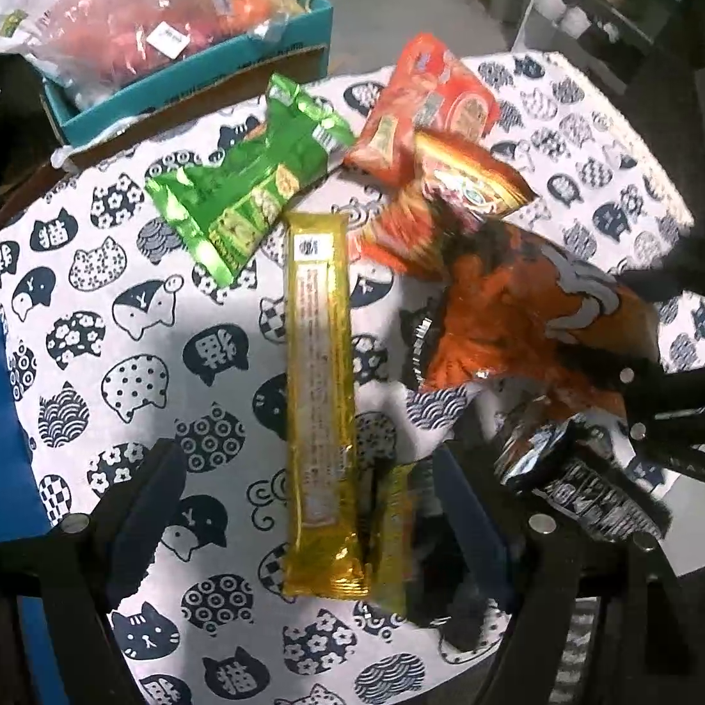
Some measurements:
[request] To get rid of the blue box located at [183, 79] with a single half-width crop, which side should I cut away, left or right?
[reply] left
[request] If this photo were cropped to just its left half, would most of the blue box located at [183, 79] survive the crop?
[reply] yes
